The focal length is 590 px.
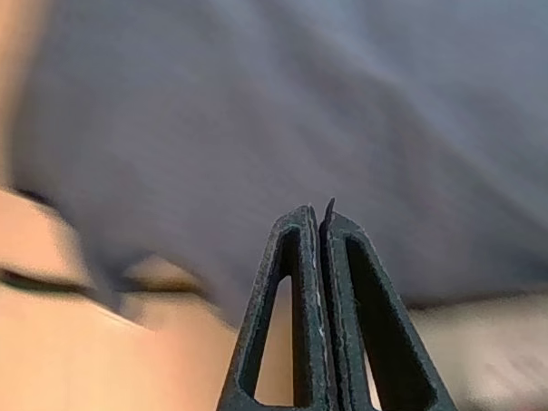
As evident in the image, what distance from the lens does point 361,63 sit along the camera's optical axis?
0.293 metres

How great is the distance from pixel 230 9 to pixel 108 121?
0.256 feet

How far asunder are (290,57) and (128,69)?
77 mm

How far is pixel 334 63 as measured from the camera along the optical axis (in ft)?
0.953

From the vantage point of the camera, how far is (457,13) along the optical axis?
0.989 feet

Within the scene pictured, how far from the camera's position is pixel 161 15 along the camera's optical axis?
10.96 inches

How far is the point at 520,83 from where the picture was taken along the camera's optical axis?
310mm

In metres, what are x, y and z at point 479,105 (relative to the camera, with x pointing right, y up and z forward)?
(0.105, 0.051, 0.307)

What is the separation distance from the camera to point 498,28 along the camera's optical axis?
12.05 inches

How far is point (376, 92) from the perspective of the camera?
0.295 meters

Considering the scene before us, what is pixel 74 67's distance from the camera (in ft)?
0.909

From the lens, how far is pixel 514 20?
0.308 metres

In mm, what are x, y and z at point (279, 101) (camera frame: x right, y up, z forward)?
(3, 49, 288)

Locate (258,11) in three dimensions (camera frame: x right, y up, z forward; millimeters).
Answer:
(-8, 91, 285)

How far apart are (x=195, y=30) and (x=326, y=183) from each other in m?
0.103

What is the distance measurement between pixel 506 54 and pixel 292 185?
128 millimetres
